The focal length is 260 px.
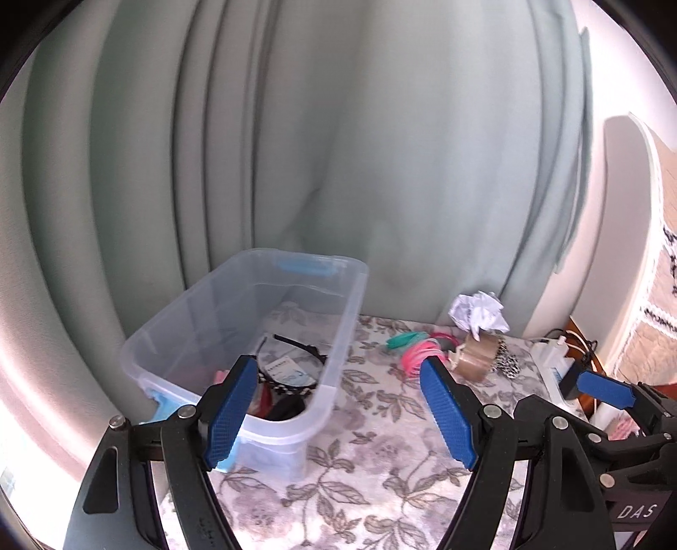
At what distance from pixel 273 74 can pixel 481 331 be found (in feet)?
1.773

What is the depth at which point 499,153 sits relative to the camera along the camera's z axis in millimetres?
306

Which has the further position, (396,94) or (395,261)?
(395,261)

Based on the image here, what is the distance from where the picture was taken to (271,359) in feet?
1.382

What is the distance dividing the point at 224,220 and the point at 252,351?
227mm

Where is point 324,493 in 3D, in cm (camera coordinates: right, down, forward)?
(-1.3, 23.2, 23.1)

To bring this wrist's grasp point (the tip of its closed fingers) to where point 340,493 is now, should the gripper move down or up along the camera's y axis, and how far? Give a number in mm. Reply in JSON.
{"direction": "down", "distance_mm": 198}

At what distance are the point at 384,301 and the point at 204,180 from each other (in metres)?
0.389

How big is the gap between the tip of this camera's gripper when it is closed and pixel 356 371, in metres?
0.301

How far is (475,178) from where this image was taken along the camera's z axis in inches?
13.43

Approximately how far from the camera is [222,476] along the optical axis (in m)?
0.231

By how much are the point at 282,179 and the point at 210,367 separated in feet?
1.050

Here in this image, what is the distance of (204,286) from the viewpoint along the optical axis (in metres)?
0.308

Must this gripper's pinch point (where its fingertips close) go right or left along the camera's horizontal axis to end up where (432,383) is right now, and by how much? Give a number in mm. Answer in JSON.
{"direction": "right", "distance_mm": 39}

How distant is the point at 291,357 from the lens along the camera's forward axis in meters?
0.430

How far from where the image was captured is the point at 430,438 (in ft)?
0.979

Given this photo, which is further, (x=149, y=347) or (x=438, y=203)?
(x=438, y=203)

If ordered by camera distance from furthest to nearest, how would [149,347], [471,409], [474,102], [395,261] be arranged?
[395,261]
[474,102]
[149,347]
[471,409]

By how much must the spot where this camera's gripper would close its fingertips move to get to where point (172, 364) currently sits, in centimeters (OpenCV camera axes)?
(-18.7, 4.9, 11.7)

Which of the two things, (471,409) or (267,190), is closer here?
(471,409)

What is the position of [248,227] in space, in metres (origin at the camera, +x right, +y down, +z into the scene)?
(-0.146, -0.104, 0.407)

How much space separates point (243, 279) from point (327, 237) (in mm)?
172

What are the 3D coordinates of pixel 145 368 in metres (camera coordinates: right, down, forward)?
(-0.191, 0.078, 0.202)

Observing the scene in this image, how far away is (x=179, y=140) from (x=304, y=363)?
389mm

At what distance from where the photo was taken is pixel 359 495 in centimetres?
23.0

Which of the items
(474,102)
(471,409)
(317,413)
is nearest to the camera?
(471,409)

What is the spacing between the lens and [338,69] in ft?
0.993
